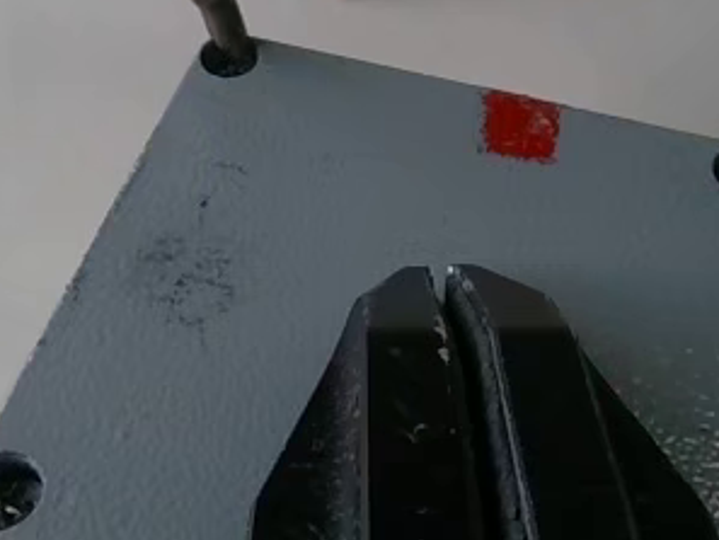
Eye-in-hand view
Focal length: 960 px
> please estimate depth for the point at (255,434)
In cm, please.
~9.6 centimeters
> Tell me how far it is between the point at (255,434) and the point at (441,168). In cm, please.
~4.0 centimeters
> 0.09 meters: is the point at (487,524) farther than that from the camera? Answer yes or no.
no
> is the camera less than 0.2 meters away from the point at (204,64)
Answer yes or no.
yes
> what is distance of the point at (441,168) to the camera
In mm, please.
~115 millimeters
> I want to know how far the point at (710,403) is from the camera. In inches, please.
~3.8 inches
